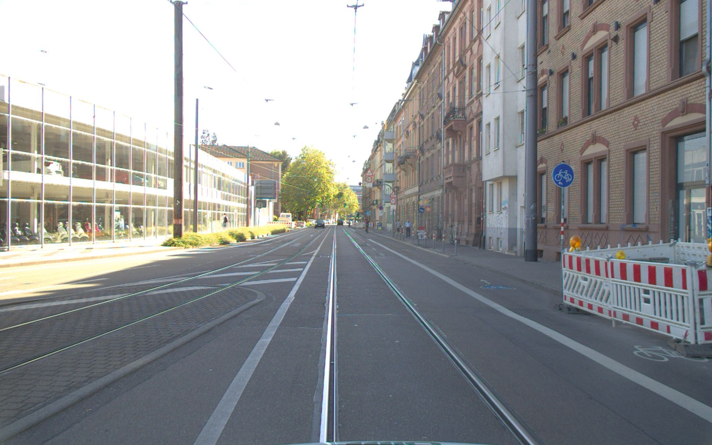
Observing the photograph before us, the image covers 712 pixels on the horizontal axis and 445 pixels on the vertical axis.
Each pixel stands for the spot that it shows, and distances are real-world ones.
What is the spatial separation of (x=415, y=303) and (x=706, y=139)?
7674mm

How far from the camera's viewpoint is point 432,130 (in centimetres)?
5106

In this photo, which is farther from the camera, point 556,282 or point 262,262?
point 262,262

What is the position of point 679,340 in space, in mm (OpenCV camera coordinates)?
(4064, 1480, 7669)

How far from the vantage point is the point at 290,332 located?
808 centimetres

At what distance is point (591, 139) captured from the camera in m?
19.1

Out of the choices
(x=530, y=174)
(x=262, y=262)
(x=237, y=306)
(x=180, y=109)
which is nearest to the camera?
(x=237, y=306)

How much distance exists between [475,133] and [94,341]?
99.4 feet

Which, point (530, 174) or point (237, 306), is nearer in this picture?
point (237, 306)

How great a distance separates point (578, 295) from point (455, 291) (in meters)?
2.92

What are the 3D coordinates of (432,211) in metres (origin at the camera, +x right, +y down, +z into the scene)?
(5.97, -0.58, 50.86)

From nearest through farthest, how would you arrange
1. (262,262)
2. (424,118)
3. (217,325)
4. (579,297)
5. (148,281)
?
(217,325), (579,297), (148,281), (262,262), (424,118)

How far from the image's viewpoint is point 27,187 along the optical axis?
92.6 feet

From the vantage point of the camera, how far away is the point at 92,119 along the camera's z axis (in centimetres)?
3134

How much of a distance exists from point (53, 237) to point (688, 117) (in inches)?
1105

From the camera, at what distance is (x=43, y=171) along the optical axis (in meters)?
27.4

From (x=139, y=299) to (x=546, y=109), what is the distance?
18.3 metres

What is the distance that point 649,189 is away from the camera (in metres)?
15.6

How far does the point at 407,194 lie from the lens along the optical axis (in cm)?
6714

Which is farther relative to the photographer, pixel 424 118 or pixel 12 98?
pixel 424 118

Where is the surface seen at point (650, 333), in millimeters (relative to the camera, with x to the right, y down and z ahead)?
(4082, 1550, 8463)

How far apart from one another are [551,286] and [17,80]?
78.2 feet

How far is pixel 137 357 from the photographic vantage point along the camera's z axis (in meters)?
6.40
